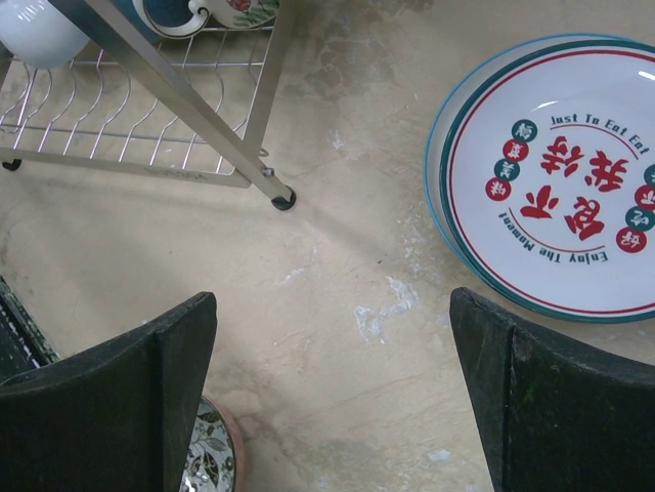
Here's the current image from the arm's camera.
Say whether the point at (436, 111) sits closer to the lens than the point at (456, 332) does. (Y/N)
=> N
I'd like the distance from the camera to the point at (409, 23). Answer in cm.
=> 38.8 cm
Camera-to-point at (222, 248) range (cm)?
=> 39.2 cm
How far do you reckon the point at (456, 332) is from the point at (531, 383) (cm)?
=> 5.6 cm
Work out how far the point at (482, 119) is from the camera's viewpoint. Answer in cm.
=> 30.3 cm
